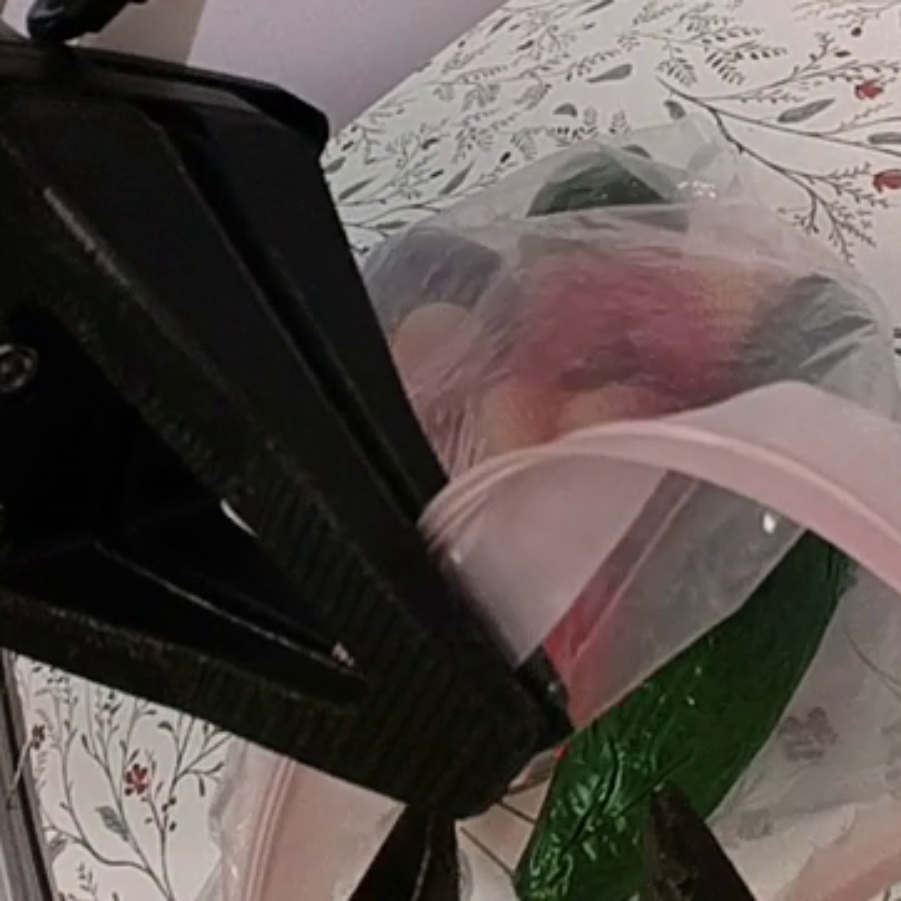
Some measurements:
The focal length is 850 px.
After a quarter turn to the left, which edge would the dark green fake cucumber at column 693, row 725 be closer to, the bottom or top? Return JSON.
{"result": "top"}
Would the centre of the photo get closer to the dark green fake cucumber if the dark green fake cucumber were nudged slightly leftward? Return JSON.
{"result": "yes"}
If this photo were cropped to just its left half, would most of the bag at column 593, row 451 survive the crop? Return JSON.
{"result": "no"}
